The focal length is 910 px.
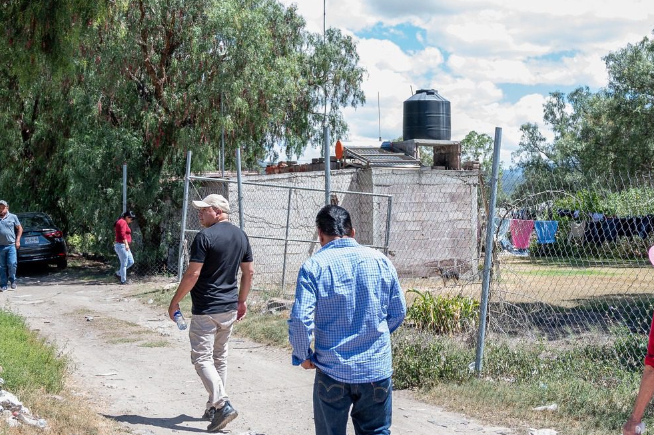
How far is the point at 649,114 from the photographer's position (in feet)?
82.2

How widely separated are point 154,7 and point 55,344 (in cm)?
1246

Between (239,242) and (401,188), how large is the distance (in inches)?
572

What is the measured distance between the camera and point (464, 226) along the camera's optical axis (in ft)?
71.9

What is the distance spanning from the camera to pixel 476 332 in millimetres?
9713

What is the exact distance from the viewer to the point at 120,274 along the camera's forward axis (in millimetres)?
21259

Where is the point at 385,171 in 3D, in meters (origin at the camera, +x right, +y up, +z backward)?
(1.40, 1.09, -21.45)

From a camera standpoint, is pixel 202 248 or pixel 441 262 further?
pixel 441 262

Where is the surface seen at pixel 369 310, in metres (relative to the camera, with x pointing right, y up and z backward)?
(0.23, -0.49, -4.77)

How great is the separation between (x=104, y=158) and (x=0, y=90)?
16.7 feet

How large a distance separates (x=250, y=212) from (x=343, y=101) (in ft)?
68.4

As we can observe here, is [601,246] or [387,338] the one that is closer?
[387,338]

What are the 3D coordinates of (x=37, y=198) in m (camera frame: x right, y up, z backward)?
(-9.81, 0.66, -32.53)

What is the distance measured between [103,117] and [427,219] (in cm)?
859

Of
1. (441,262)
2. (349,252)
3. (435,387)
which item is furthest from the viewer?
(441,262)

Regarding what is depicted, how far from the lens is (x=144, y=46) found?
22281 mm

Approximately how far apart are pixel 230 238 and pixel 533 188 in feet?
9.86

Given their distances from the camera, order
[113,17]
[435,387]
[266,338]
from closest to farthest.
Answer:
[435,387] < [266,338] < [113,17]

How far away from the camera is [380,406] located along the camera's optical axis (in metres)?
4.83

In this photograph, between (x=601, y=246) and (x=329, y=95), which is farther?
(x=329, y=95)

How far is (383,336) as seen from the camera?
4.83 meters

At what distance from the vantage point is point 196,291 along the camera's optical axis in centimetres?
720

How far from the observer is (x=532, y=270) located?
8.85 m
